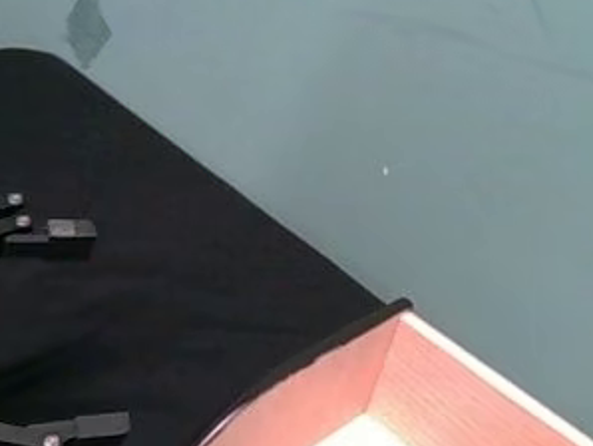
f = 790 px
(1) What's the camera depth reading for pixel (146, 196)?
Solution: ~579 mm
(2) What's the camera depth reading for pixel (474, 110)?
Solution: ~448 mm
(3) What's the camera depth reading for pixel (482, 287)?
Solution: ~476 mm
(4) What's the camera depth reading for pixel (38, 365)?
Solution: ~417 mm
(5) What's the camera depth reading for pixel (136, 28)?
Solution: ~651 mm
